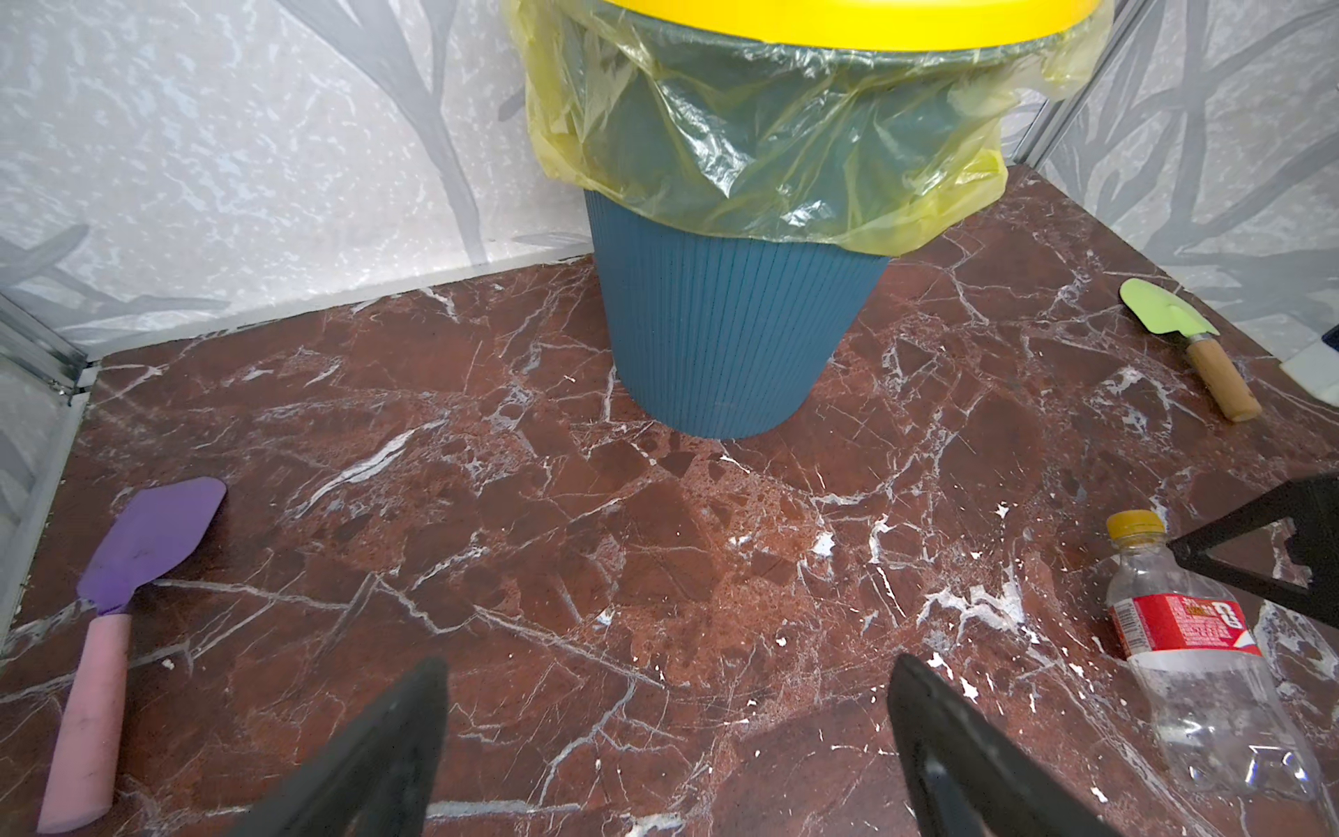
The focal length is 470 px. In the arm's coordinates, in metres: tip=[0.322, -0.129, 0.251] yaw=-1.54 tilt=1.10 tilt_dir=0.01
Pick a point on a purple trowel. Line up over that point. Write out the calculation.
Purple trowel: pixel (160, 527)
Going straight down, the gripper lands at: (649, 753)
Error right in the picture ≈ -0.347 m
Error up in the picture ≈ 0.127 m
Picture right, in the arm's axes = (cos(yaw), sin(yaw)) = (cos(-1.54), sin(-1.54)) = (0.031, -1.000)
Picture up, in the arm's axes = (-sin(yaw), cos(yaw)) = (1.000, 0.031)
Move = error right · picture right + error up · picture up = -0.347 · (0.031, -1.000) + 0.127 · (1.000, 0.031) = (0.116, 0.351) m
Goal = tip + move = (0.322, -0.129) + (0.116, 0.351) = (0.438, 0.222) m
Distance to move = √(0.116² + 0.351²) = 0.370 m
Lined up before moving (within 0.02 m)? 0.370 ≥ 0.02, so no
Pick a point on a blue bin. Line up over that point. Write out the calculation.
Blue bin: pixel (732, 315)
Going straight down, the gripper lands at: (649, 753)
Error right in the picture ≈ 0.046 m
Error up in the picture ≈ 0.195 m
Picture right, in the arm's axes = (cos(yaw), sin(yaw)) = (cos(-1.54), sin(-1.54)) = (0.031, -1.000)
Picture up, in the arm's axes = (-sin(yaw), cos(yaw)) = (1.000, 0.031)
Move = error right · picture right + error up · picture up = 0.046 · (0.031, -1.000) + 0.195 · (1.000, 0.031) = (0.196, -0.040) m
Goal = tip + move = (0.322, -0.129) + (0.196, -0.040) = (0.518, -0.169) m
Distance to move = √(0.196² + (-0.040)²) = 0.200 m
Lined up before moving (within 0.02 m)? 0.200 ≥ 0.02, so no
